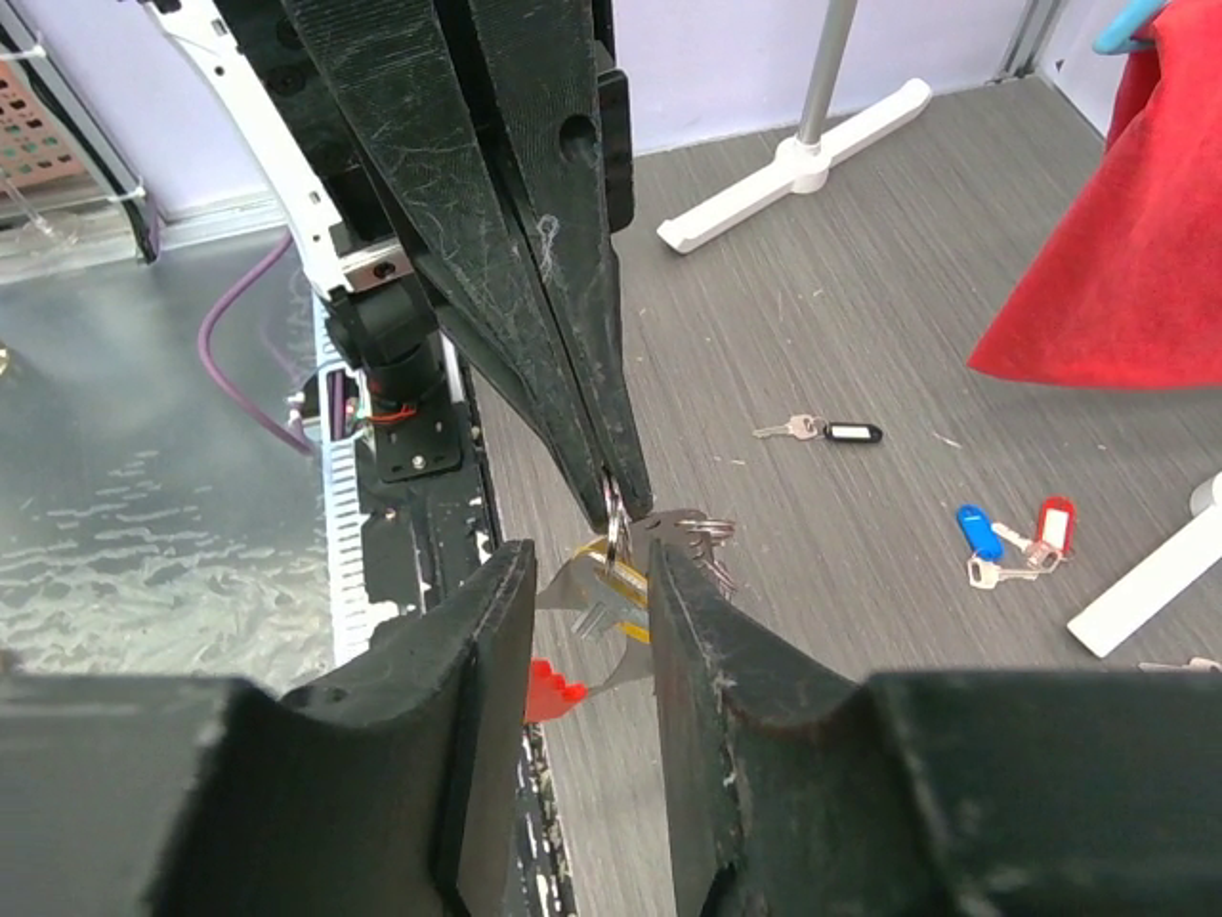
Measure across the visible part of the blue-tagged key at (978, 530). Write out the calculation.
Real span ≈ 4.7 cm
Opposite edges: (965, 504), (994, 561)
Span in pixels = √((994 - 965)² + (561 - 504)²) = 64 px
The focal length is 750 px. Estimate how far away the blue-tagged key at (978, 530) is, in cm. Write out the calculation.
Depth = focal length · real span / span in pixels = 750 · 4.7 / 64 = 55.1 cm
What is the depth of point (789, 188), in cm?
76.5
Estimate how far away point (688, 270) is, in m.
0.727
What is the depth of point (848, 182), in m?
0.777
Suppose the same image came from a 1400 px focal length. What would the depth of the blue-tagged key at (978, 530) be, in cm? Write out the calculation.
Depth = focal length · real span / span in pixels = 1400 · 4.7 / 64 = 102.8 cm
